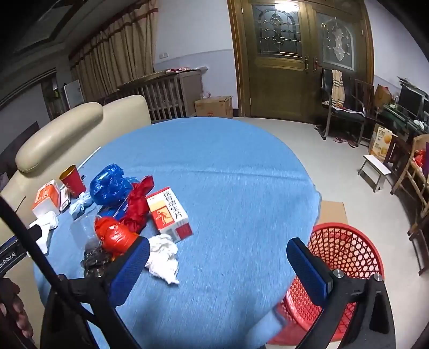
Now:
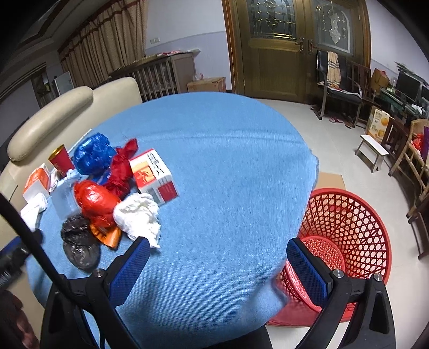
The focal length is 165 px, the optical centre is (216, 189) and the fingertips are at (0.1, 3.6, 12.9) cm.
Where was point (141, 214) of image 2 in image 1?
[162, 253]
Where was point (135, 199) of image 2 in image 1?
[156, 241]
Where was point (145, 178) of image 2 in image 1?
[164, 219]
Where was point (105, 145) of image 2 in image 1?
[121, 178]
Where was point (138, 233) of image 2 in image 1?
[159, 270]
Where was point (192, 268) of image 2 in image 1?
[206, 300]
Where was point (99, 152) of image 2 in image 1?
[116, 186]
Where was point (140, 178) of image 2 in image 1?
[159, 218]
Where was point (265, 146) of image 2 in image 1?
[273, 185]
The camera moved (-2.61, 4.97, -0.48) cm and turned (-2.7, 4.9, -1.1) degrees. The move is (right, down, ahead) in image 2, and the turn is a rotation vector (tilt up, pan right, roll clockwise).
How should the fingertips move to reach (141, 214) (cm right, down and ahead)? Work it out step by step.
Same point in image 1: (162, 253)
Lens distortion: too large to triangulate
Depth by eye ≈ 17.7 cm
Right of the camera ≈ -8.8 cm
Down from the camera ≈ 2.9 cm
From the fingertips = (right, down, depth) - fingertips = (-8.8, 2.9, 17.7) - (0.1, 3.6, 12.9) = (-8.9, -0.7, 4.8) cm
Between the fingers? no
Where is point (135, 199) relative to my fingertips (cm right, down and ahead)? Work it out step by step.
Same point in image 1: (156, 241)
Lens distortion: too large to triangulate
Depth by eye ≈ 17.1 cm
Right of the camera ≈ -9.3 cm
Down from the camera ≈ 1.1 cm
From the fingertips = (right, down, depth) - fingertips = (-9.3, 1.1, 17.1) - (0.1, 3.6, 12.9) = (-9.4, -2.5, 4.2) cm
Between the fingers? no
